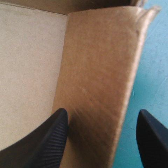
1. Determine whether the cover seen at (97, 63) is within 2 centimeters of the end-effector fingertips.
No
